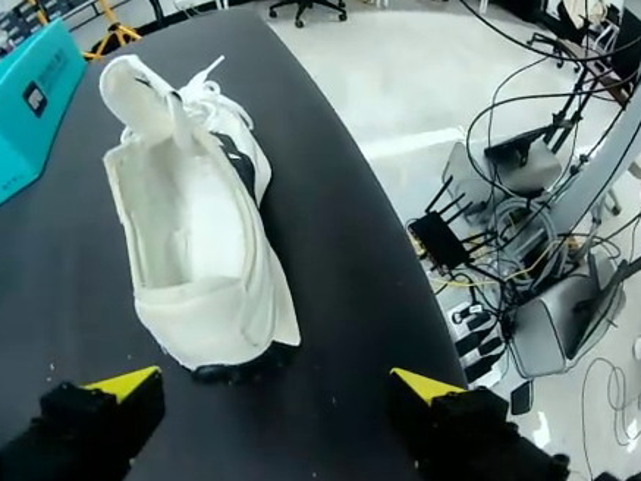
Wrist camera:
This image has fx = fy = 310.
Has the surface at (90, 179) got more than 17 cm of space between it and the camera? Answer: Yes.
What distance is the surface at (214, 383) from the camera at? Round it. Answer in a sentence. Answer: Looking through the camera, the surface at (214, 383) is about 20 cm away.
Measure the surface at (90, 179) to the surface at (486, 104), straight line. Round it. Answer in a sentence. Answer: The direct distance between the surface at (90, 179) and the surface at (486, 104) works out to 199 cm.
